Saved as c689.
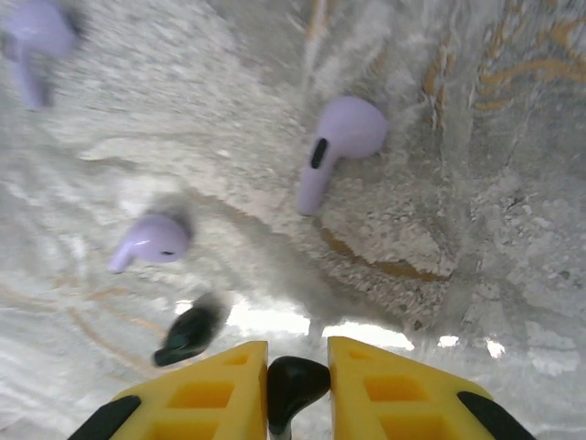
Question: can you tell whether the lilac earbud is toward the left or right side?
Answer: left

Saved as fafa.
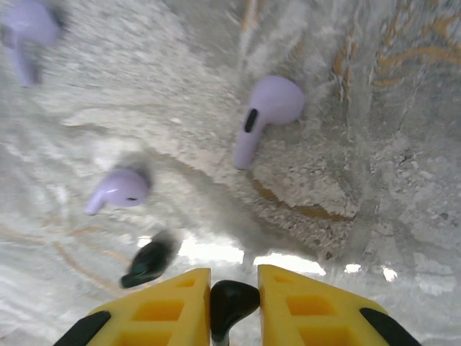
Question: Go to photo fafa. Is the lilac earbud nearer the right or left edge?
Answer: left

